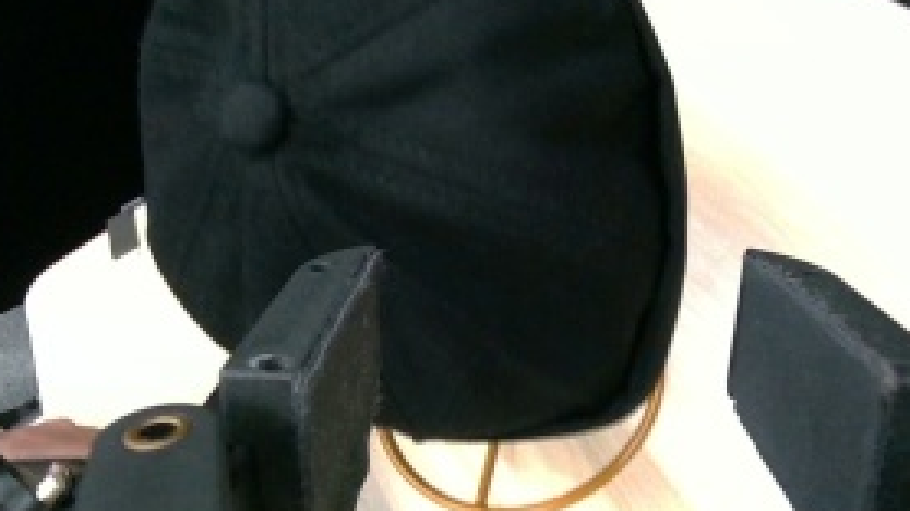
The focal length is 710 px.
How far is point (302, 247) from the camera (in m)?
0.177
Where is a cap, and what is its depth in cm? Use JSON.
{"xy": [417, 162], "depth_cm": 17.0}
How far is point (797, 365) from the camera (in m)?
0.084
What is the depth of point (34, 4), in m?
0.999
